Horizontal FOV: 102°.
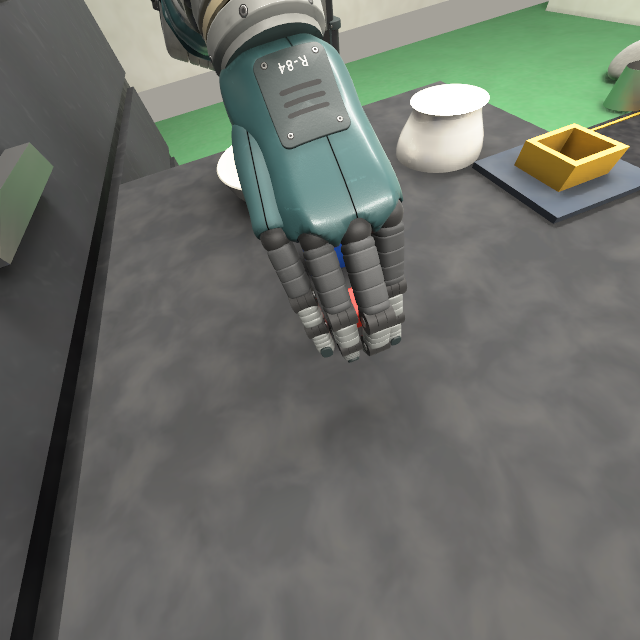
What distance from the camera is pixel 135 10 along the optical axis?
3238mm

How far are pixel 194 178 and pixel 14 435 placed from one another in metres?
0.429

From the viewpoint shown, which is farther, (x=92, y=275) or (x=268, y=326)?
(x=92, y=275)

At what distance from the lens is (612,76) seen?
6.908 feet

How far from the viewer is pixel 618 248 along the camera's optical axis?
268 millimetres

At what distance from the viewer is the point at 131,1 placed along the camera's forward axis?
10.426 feet

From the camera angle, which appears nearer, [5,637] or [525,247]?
[5,637]

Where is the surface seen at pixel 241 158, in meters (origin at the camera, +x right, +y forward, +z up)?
(-0.039, 0.128, 0.080)

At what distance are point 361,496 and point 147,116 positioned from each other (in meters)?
1.470

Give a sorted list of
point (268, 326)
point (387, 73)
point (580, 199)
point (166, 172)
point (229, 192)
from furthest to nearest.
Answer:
1. point (387, 73)
2. point (166, 172)
3. point (229, 192)
4. point (580, 199)
5. point (268, 326)

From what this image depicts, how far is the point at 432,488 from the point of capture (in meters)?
0.184

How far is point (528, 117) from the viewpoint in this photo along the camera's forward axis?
6.680 feet

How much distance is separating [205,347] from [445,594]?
0.265 metres

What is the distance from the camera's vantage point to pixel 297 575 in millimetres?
169

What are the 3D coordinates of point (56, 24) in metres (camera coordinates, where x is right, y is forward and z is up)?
(-0.598, 0.587, 0.671)

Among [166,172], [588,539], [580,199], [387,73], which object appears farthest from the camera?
[387,73]

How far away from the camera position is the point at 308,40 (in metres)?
0.117

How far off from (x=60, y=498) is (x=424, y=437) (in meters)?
0.358

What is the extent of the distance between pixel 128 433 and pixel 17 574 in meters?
0.111

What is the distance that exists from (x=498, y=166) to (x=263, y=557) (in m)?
0.495

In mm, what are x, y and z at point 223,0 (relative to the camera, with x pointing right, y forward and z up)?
(-40, 106, 131)

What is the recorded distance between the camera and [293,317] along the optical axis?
277 millimetres

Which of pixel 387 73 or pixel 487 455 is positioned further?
pixel 387 73
